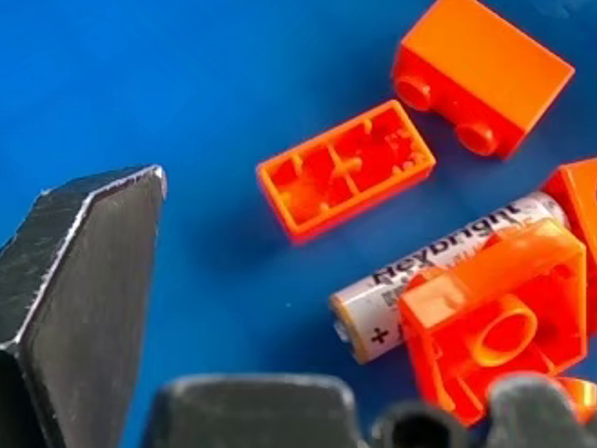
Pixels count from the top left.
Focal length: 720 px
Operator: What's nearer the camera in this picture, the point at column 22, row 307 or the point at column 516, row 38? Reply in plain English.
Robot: Going with the point at column 22, row 307.
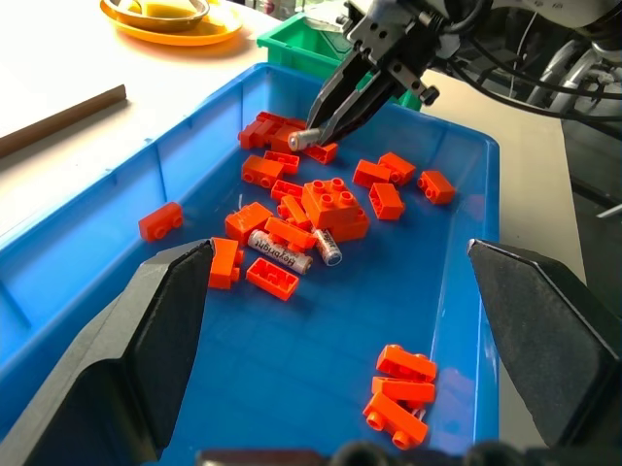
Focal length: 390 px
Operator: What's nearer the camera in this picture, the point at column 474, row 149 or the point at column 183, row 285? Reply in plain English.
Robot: Going with the point at column 183, row 285.
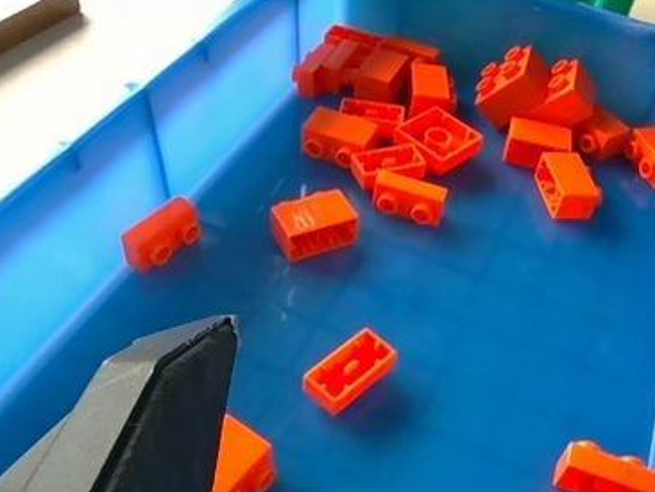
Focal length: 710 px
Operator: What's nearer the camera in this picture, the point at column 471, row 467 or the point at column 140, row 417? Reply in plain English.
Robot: Going with the point at column 140, row 417.
